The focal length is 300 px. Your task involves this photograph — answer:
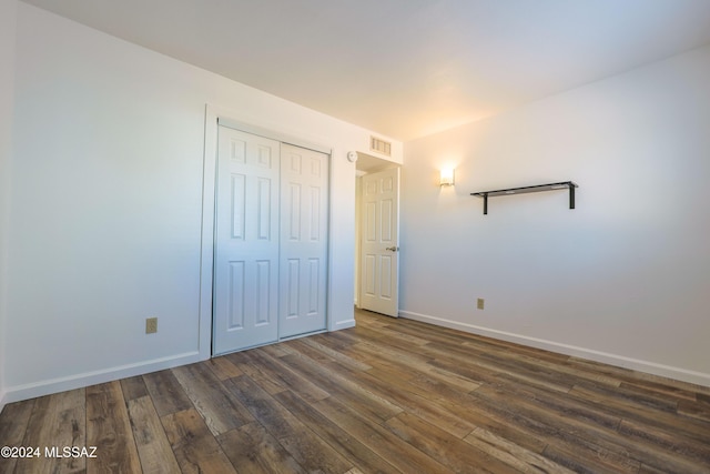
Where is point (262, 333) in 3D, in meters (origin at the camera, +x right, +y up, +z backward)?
(-0.88, -0.92, -2.88)

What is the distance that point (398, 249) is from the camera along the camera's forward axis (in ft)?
13.5

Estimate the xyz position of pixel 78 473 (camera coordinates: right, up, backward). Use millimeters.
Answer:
(-1148, -980, -1252)

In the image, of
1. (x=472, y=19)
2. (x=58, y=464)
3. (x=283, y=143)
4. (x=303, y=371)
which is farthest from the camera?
(x=283, y=143)

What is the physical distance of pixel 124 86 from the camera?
2.16 meters

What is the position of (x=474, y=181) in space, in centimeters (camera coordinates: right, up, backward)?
(137, 64, -346)

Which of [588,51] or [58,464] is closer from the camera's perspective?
[58,464]

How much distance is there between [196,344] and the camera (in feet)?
8.10

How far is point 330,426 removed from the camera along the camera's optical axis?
1605mm

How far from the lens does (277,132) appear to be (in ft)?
9.65

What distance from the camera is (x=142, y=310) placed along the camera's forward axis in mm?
2215

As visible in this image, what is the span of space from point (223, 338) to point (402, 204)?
9.00 ft

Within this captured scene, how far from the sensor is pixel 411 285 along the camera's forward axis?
4.04 meters

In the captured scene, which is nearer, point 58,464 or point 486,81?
point 58,464

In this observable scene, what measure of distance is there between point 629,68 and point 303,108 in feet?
9.33

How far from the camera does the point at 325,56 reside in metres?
2.33

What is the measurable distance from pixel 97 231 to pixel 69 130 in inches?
26.4

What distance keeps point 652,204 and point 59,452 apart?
13.1 ft

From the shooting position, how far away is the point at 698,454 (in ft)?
4.67

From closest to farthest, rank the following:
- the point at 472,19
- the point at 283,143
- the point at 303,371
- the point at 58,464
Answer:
the point at 58,464 → the point at 472,19 → the point at 303,371 → the point at 283,143

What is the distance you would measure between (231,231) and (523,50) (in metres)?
2.71

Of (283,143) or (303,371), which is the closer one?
(303,371)

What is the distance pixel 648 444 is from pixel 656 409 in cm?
49
